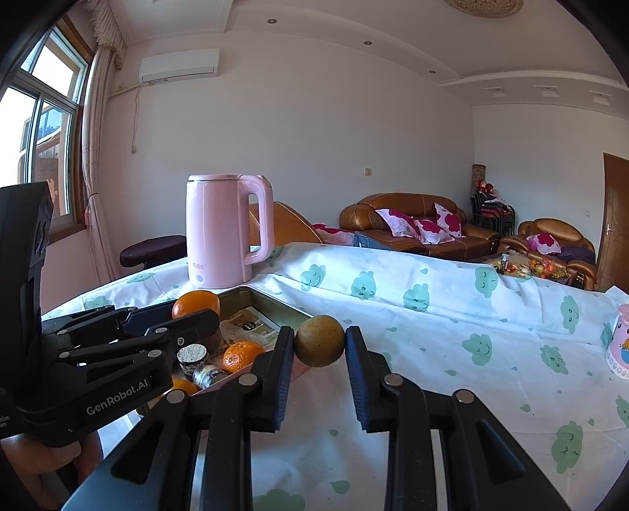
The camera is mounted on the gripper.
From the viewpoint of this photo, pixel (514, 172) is 276.5 centimeters away.
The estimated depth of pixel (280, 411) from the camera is 7.2 centimeters.
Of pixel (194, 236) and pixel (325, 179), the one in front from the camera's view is pixel (194, 236).
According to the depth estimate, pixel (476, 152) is 335.0 centimeters from the camera.
